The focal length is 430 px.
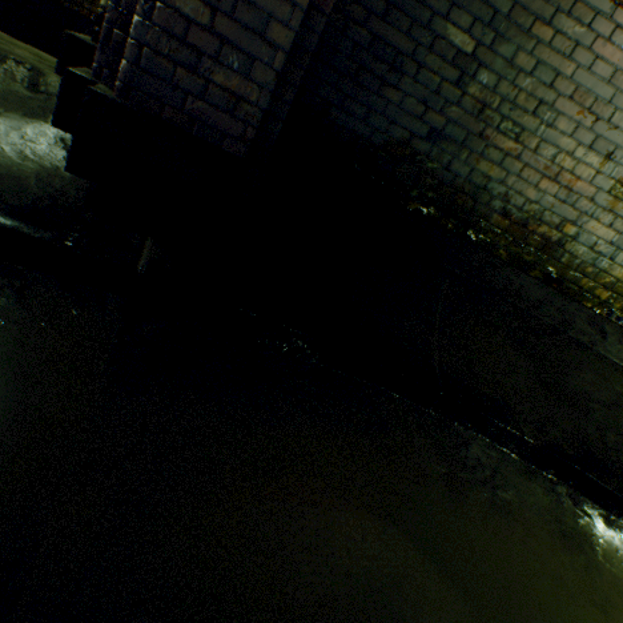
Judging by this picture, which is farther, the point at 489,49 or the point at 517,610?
the point at 489,49

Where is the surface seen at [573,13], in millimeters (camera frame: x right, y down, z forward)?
(1650, -1860, 2672)

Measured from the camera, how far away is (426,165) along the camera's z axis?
10.0ft

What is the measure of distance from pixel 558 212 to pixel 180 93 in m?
2.66

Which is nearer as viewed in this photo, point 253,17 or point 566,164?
point 253,17

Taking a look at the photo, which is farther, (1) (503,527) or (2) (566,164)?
(2) (566,164)

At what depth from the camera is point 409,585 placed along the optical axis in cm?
112

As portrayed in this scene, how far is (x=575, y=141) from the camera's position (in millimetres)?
2931

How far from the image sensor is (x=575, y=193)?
3.03 meters

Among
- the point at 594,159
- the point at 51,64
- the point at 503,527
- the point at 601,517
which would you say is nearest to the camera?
the point at 503,527

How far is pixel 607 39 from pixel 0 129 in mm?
3500

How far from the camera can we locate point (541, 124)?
2914mm

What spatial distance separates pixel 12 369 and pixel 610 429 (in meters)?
3.04

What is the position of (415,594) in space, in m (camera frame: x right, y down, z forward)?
(0.28, 0.75, 1.10)

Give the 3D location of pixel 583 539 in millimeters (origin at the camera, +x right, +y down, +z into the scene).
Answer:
(1131, 947, 1707)

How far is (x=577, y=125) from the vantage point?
290cm

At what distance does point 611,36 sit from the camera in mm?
2694

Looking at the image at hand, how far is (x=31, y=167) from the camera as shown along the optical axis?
76.2 inches

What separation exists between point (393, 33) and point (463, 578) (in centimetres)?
294

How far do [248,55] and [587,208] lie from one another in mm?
2539

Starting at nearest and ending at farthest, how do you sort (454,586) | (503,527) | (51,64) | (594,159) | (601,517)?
(454,586) < (503,527) < (601,517) < (51,64) < (594,159)

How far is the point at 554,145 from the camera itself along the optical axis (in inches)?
116

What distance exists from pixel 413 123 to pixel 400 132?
0.11 meters
